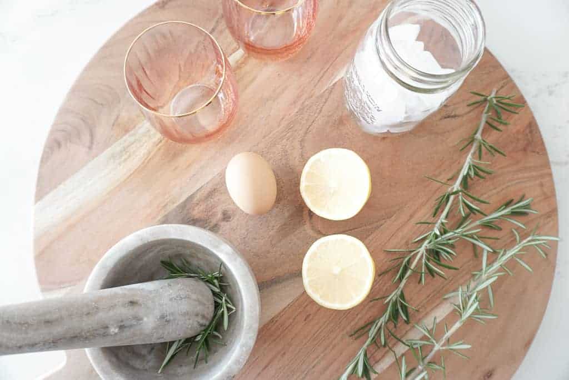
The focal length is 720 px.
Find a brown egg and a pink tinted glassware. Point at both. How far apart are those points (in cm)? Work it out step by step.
Brown egg: at (251, 183), depth: about 61.6 cm
Pink tinted glassware: at (181, 81), depth: about 66.2 cm
Offset in the image plane: about 11.4 cm
Depth offset = 66.2 - 61.6 = 4.6 cm
Distance = sqrt(offset in the image plane^2 + depth offset^2) = sqrt(11.4^2 + 4.6^2) = 12.3 cm
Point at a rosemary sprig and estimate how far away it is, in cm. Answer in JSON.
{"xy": [218, 312], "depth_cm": 59.8}
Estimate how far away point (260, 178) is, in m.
0.62
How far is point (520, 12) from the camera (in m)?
0.80
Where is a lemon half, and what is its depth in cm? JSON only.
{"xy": [338, 271], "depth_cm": 62.6}
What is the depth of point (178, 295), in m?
0.56
